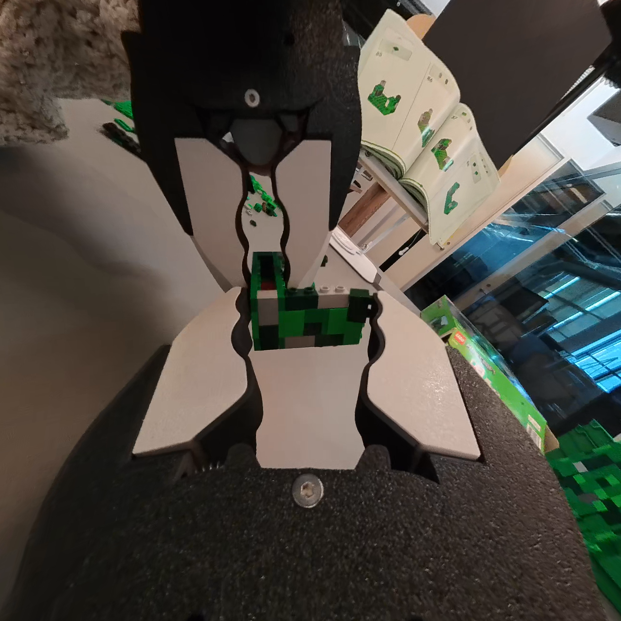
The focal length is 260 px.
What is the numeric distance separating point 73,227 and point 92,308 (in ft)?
0.216

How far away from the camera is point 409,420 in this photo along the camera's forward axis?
0.217 ft

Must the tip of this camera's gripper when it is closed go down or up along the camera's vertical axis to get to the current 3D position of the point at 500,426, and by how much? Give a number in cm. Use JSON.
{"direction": "down", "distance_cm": 3.9}

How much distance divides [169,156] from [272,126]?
0.166 ft

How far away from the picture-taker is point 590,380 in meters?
3.430

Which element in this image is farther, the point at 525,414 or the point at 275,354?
the point at 525,414

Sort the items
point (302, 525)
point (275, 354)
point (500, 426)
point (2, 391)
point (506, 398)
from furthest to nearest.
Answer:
1. point (506, 398)
2. point (275, 354)
3. point (2, 391)
4. point (500, 426)
5. point (302, 525)

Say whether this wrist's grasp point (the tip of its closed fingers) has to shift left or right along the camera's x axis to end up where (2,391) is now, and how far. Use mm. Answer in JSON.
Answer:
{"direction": "left", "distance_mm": 119}

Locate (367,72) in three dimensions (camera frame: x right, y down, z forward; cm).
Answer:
(9.6, -39.7, 43.5)

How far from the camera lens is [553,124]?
284.6 cm

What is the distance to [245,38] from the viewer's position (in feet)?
0.313

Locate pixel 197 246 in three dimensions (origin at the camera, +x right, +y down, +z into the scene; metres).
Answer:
(-0.057, -0.032, 0.131)

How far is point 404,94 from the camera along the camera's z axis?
0.433 m

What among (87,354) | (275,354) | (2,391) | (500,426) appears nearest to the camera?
(500,426)

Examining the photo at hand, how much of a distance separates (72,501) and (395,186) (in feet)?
1.885

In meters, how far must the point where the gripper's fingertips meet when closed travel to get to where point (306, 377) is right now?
0.107

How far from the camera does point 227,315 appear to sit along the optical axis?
0.340ft

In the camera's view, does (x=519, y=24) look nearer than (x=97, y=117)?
No

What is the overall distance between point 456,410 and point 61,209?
0.243m

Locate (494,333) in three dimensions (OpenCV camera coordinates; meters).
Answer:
(2.740, 0.349, 3.875)

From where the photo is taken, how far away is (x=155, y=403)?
0.069 meters

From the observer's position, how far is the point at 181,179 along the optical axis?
116mm

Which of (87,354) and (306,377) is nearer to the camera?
(87,354)

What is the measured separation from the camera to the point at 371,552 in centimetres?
4.2

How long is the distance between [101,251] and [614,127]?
171.11 inches

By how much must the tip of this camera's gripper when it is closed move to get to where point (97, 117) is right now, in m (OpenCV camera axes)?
(-0.217, -0.187, 0.122)

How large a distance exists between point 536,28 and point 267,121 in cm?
67.2
